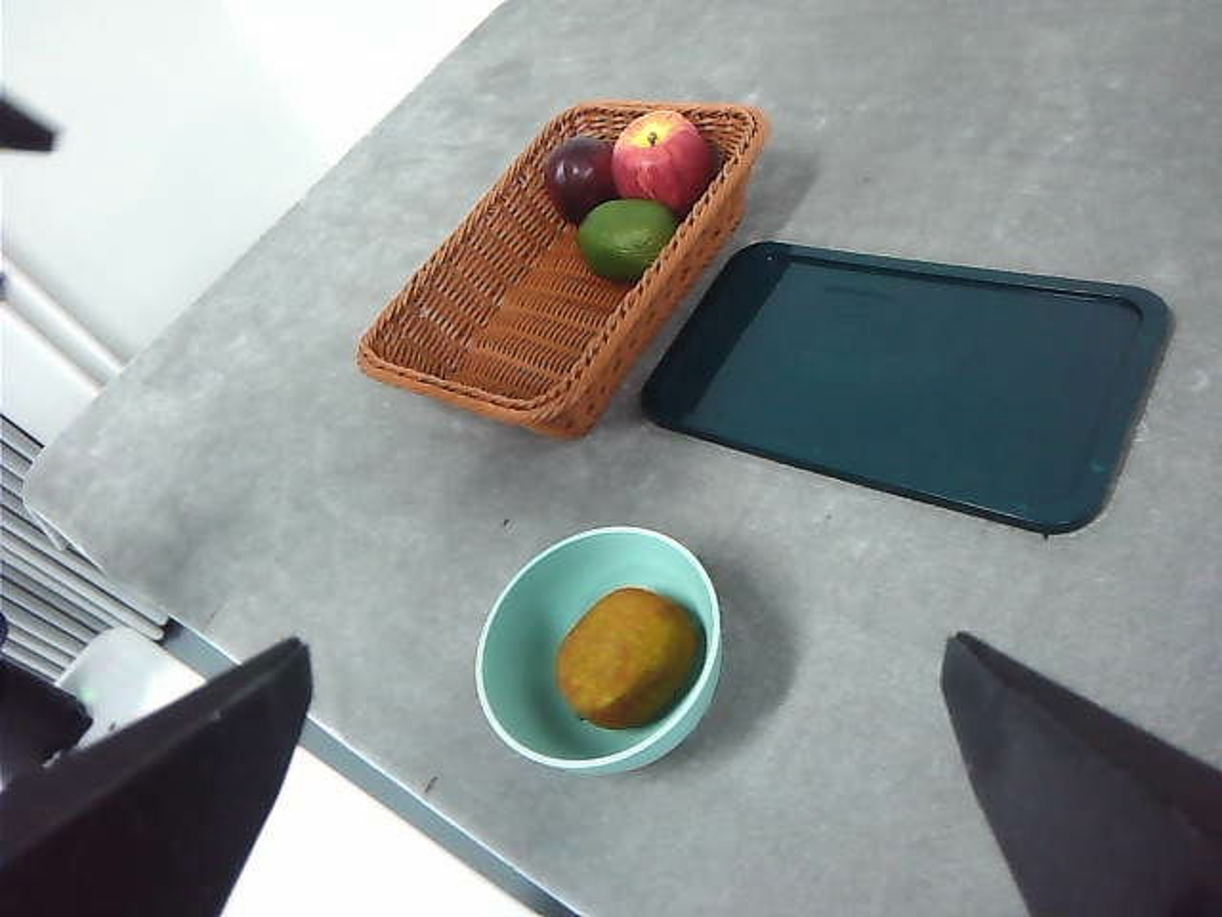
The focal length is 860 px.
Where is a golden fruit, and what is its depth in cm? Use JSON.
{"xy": [629, 656], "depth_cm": 40.3}
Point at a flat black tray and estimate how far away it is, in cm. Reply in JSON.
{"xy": [917, 373], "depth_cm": 49.3}
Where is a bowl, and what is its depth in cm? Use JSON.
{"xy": [518, 660], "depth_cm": 43.4}
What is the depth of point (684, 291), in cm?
59.7
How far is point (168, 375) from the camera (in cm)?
77.1
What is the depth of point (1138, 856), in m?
0.08
